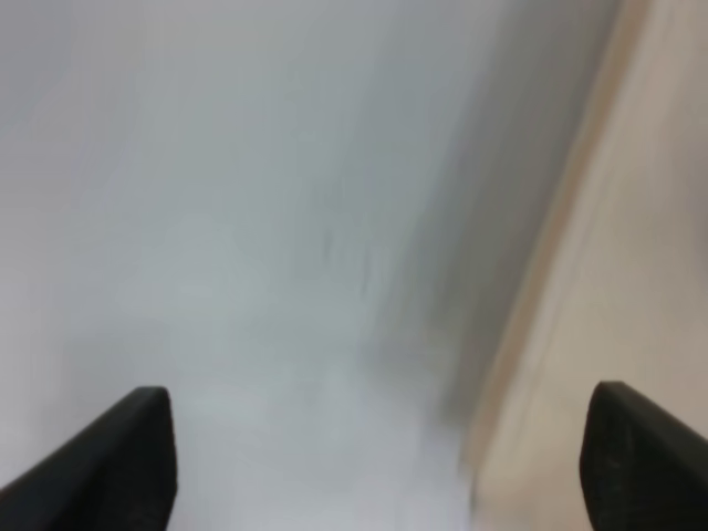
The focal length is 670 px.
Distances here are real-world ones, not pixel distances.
* **direct distance pixel (x=153, y=340)–pixel (x=135, y=80):** 116 mm
* **direct distance pixel (x=125, y=501)–pixel (x=72, y=377):** 238 mm
* **direct distance pixel (x=128, y=289)–pixel (x=250, y=231):** 63 mm
* **pixel (x=102, y=374) z distance from camera:** 317 mm
* **distance from camera to pixel (x=125, y=501):** 102 mm
* **pixel (x=72, y=377) camera distance:** 317 mm
* **distance camera to pixel (x=153, y=340):** 313 mm
